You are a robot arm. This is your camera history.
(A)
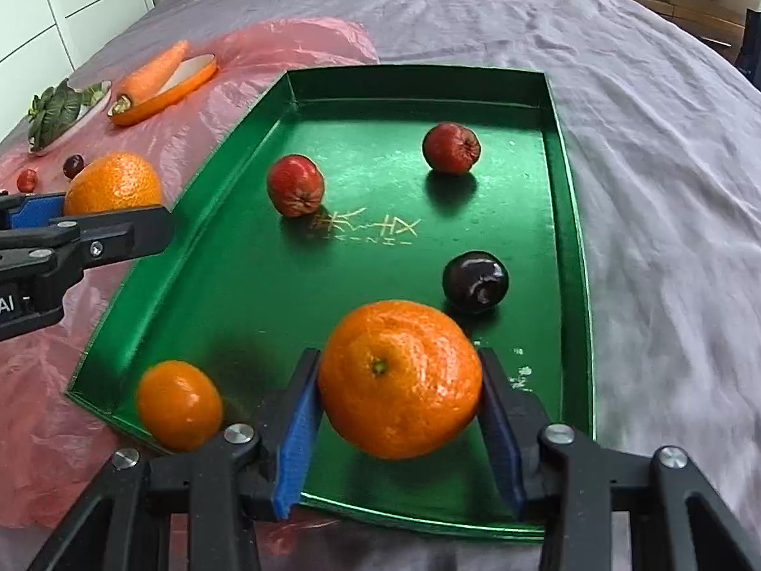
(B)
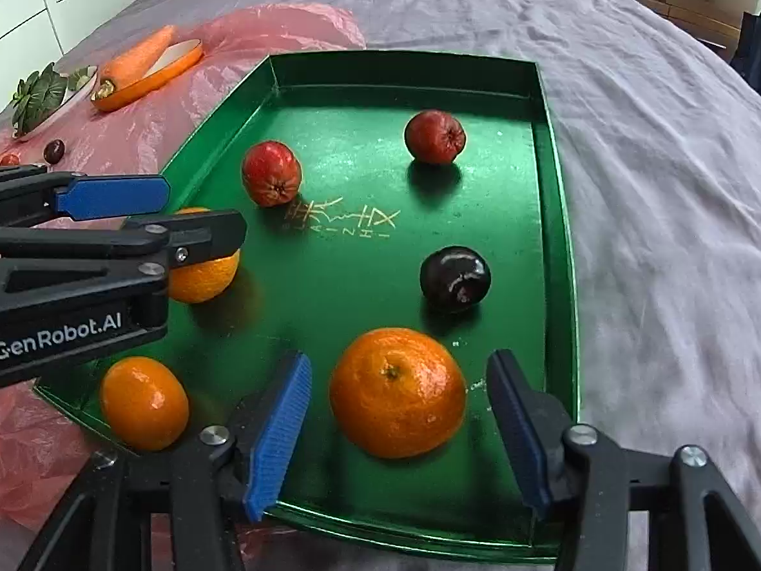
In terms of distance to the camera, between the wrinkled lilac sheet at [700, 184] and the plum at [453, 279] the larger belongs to the wrinkled lilac sheet.
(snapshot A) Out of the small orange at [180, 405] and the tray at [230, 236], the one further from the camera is the tray.
